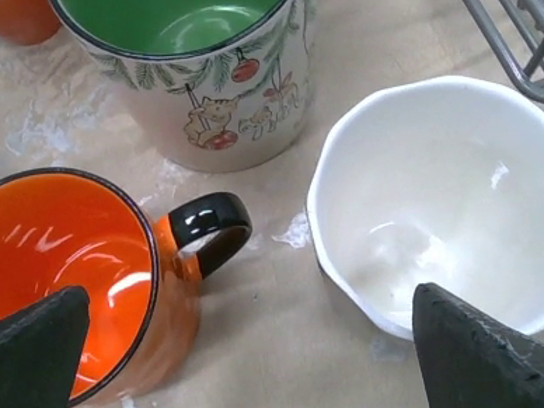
Q: i need the depth for the white cup seen at (454, 202)
A: About 0.195 metres.
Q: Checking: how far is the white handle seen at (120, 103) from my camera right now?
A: I can't find the white handle in this picture.
Q: Could you estimate how far the black handle seen at (223, 215) is from the camera?
A: About 0.207 metres.
